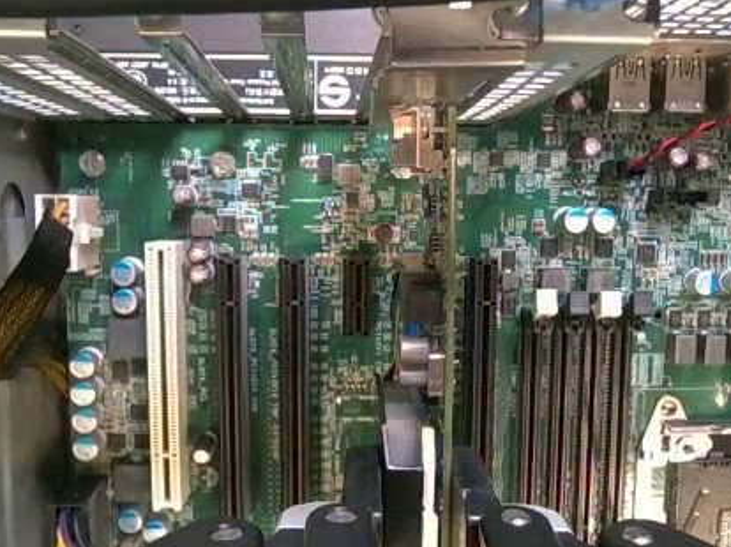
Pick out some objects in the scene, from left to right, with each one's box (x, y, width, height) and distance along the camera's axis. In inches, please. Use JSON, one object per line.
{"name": "white PCI slot", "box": [145, 240, 44, 272], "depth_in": 8.5}
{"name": "black expansion slot", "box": [215, 256, 36, 263], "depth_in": 8.7}
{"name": "black memory slot", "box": [277, 258, 34, 250], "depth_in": 8.7}
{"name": "black expansion slot", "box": [341, 256, 32, 79], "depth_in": 8.9}
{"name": "black expansion slot", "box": [459, 258, 41, 218], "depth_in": 9.0}
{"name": "black memory slot", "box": [517, 311, 34, 194], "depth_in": 9.1}
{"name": "black memory slot", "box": [544, 325, 30, 188], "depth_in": 9.3}
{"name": "black memory slot", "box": [551, 319, 37, 217], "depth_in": 9.3}
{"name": "black memory slot", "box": [569, 321, 33, 221], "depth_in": 9.2}
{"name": "black memory slot", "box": [599, 323, 33, 205], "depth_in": 9.2}

